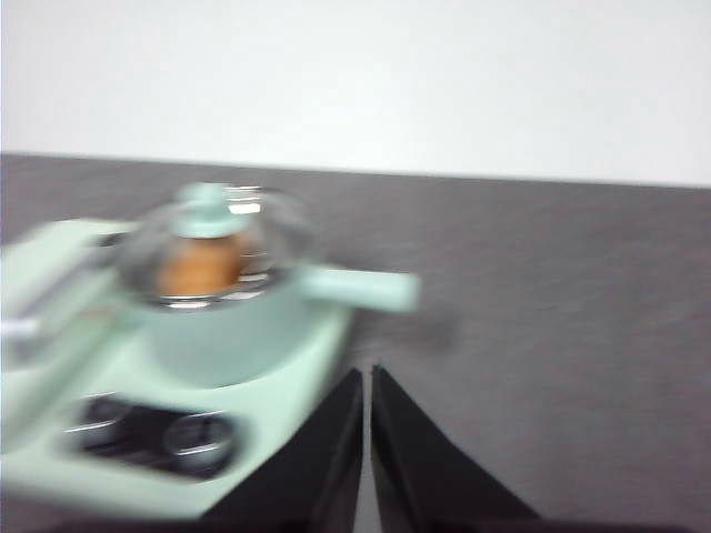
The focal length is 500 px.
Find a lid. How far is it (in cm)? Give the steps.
Location: (218, 244)
Endpoints: (120, 245), (313, 245)
Size in the image = 313 − 120 = 193 px
Physical size ≈ 15.6 cm
Depth = focal length × physical size ÷ size in the image = 500 × 15.6 ÷ 193 = 40.4 cm
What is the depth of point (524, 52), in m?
0.66
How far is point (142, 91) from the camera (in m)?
0.80
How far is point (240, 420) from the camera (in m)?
0.37
